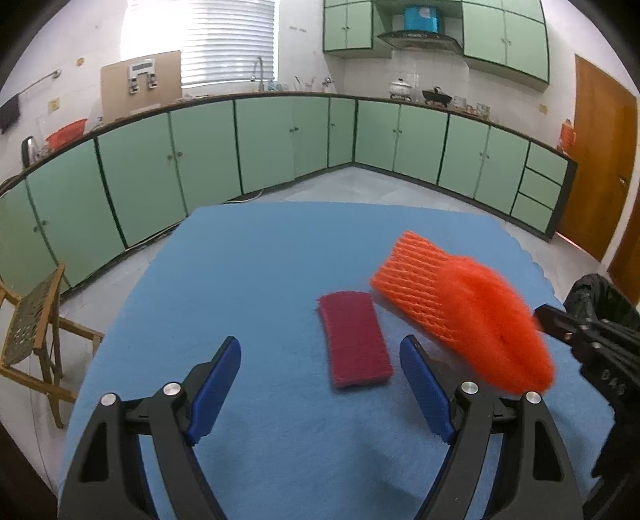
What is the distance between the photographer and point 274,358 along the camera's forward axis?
0.180 meters

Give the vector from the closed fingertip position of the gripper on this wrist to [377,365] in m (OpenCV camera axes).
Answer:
(0.042, 0.033, 0.036)

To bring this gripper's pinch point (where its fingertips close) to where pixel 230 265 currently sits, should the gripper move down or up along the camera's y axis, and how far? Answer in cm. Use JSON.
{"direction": "up", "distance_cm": 4.2}

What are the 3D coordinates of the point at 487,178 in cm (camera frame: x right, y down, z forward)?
(136.7, -76.8, 156.2)

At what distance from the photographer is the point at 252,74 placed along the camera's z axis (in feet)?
5.095

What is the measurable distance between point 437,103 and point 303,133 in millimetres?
1296

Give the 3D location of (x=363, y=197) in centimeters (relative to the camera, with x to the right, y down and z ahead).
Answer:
(31.9, -55.5, 173.2)

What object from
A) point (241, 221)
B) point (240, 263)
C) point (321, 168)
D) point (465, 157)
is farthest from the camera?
point (321, 168)

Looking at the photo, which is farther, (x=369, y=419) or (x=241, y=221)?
(x=241, y=221)

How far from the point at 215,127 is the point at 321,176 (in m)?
1.111

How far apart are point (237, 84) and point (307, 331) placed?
2.116 meters

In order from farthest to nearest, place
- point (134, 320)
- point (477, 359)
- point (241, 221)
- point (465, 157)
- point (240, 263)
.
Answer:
point (465, 157)
point (241, 221)
point (240, 263)
point (134, 320)
point (477, 359)

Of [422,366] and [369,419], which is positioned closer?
[422,366]

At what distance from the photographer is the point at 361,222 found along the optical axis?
353mm

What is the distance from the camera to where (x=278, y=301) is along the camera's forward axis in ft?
0.752

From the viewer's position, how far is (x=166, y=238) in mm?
1259

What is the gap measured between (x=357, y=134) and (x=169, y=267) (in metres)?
2.412

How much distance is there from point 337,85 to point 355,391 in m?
3.108

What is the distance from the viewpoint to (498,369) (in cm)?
12.6

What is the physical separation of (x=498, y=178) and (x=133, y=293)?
87.71 inches

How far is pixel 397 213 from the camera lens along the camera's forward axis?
0.381 m

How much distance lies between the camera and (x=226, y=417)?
0.139m

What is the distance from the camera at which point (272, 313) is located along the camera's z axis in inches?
8.52

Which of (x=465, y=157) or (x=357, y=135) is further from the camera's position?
(x=357, y=135)

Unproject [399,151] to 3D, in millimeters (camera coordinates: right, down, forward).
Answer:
(728, -1115, 1987)

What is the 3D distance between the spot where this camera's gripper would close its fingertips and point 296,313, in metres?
0.090

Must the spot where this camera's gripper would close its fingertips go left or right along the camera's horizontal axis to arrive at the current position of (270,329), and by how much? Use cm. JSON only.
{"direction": "left", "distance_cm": 4.3}
